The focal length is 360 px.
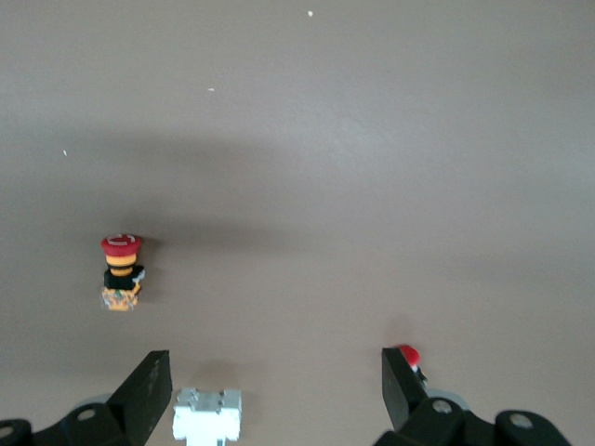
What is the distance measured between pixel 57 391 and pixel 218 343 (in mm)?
205

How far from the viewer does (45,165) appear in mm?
376

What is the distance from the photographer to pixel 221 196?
0.399 meters

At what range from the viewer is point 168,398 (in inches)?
5.75

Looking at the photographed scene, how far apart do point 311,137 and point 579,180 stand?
329 mm

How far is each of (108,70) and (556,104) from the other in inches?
19.25

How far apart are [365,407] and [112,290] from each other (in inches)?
13.75

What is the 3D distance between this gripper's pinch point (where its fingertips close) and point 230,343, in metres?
0.298

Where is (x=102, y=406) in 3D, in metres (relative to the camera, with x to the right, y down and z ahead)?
(-0.060, 0.055, 0.108)

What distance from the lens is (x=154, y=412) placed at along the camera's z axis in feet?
0.436

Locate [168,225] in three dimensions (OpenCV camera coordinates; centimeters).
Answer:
(-14.6, 0.1, 40.1)

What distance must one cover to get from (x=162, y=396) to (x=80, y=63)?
0.356 m

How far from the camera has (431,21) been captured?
1.233 ft

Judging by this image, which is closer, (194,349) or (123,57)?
(123,57)

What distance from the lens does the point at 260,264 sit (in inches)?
16.52

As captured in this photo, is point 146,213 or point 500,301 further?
point 500,301

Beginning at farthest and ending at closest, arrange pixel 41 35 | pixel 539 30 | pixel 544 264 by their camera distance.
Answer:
pixel 544 264
pixel 539 30
pixel 41 35

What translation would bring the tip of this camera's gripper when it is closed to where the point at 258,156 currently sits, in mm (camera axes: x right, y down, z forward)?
(-33, -134, 229)

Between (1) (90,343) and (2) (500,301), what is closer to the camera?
(1) (90,343)

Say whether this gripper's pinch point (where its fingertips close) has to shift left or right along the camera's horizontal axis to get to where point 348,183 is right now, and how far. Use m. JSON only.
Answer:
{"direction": "right", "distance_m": 0.066}

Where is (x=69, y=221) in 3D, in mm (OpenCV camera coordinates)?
(-252, -3, 391)

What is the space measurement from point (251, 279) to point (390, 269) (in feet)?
0.546

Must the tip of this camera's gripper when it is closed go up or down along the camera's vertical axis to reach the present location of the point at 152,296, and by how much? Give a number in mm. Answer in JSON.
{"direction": "down", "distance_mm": 25}

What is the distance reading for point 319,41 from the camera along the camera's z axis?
371 millimetres

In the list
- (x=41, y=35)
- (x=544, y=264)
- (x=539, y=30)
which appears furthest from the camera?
(x=544, y=264)

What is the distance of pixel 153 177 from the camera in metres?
0.388

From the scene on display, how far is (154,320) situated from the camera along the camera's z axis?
1.393 feet
